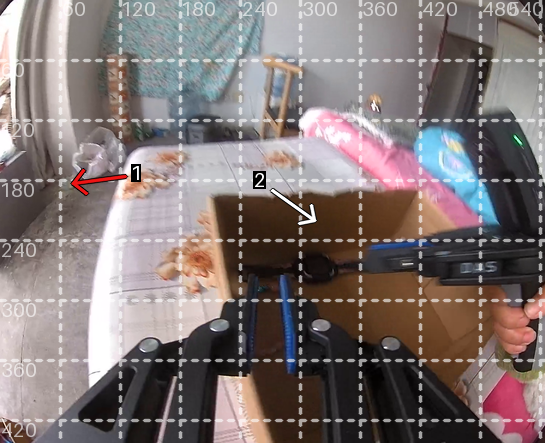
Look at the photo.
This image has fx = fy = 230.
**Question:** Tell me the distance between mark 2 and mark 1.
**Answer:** Approximately 62.0 inches

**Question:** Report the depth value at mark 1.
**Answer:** Approximately 40.9 inches

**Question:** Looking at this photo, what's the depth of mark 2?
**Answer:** Approximately 9.8 inches

